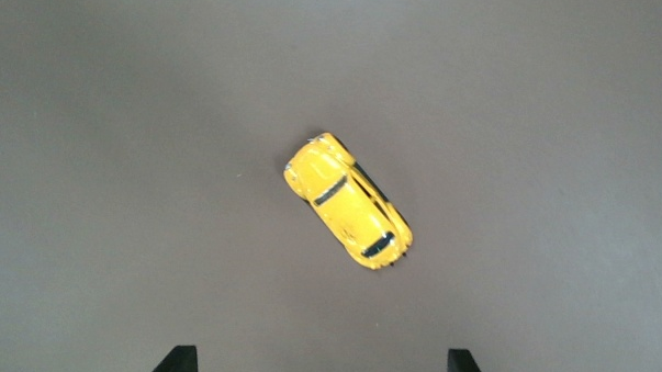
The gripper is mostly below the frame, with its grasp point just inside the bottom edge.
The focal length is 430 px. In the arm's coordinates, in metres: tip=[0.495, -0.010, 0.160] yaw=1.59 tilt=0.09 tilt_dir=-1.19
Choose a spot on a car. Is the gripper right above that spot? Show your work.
Car: pixel (347, 204)
Going straight down, the gripper lands at: (352, 260)
Error right in the picture ≈ -0.001 m
Error up in the picture ≈ 0.040 m
Picture right, in the arm's axes = (cos(yaw), sin(yaw)) = (cos(1.59), sin(1.59)) = (-0.019, 1.000)
Picture up, in the arm's axes = (-sin(yaw), cos(yaw)) = (-1.000, -0.019)
Move = error right · picture right + error up · picture up = -0.001 · (-0.019, 1.000) + 0.040 · (-1.000, -0.019) = (-0.040, -0.002) m
Target = tip + move = (0.495, -0.010) + (-0.040, -0.002) = (0.455, -0.012) m
Distance to move = √((-0.040)² + (-0.002)²) = 0.040 m
Lined up (within 0.02 m)? 0.040 ≥ 0.02, so no
